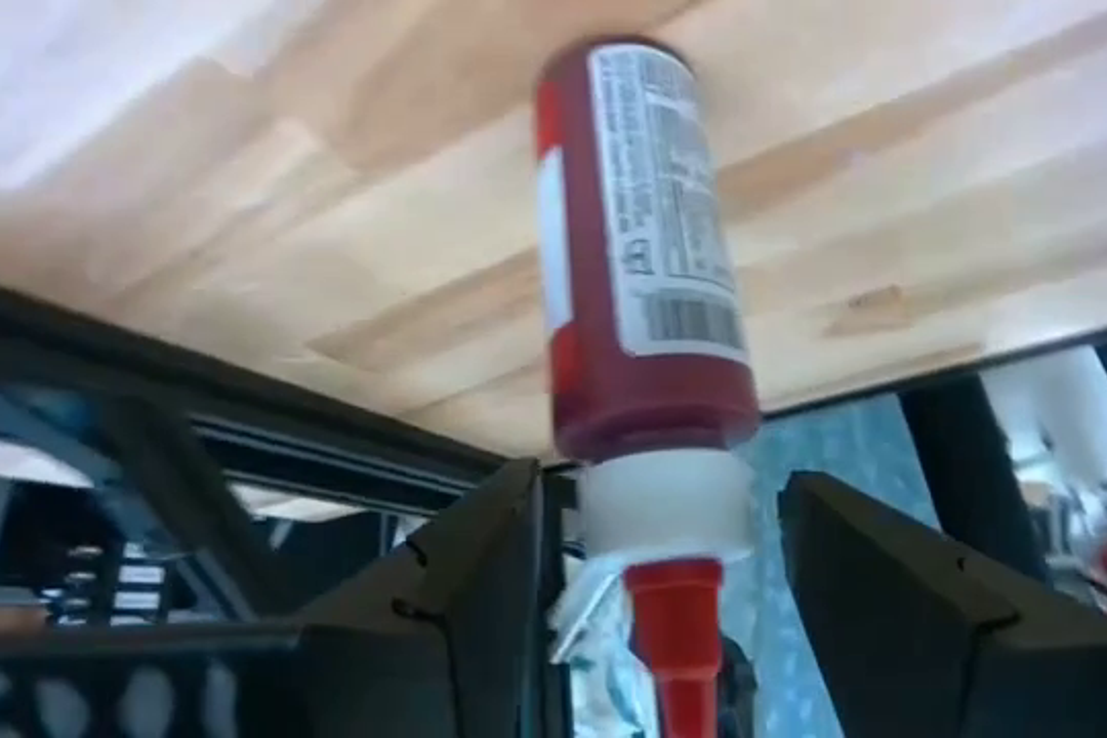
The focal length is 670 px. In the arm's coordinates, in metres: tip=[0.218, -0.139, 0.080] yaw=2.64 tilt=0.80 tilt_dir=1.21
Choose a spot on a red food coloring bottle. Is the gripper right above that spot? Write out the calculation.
Red food coloring bottle: pixel (642, 247)
Spot straight below the gripper: (669, 491)
Gap right in the picture ≈ 0.001 m
Gap up in the picture ≈ 0.020 m
Picture right, in the arm's axes = (cos(yaw), sin(yaw)) = (cos(2.64), sin(2.64)) = (-0.877, 0.481)
Picture up, in the arm's axes = (-sin(yaw), cos(yaw)) = (-0.481, -0.877)
Move = gap right × picture right + gap up × picture up = 0.001 × (-0.877, 0.481) + 0.020 × (-0.481, -0.877) = (-0.010, -0.017) m
Goal = tip + move = (0.218, -0.139) + (-0.010, -0.017) = (0.208, -0.156) m
Length of the move = √((-0.010)² + (-0.017)²) = 0.01972 m
Lined up (within 0.02 m)? 0.01972 < 0.02, so yes
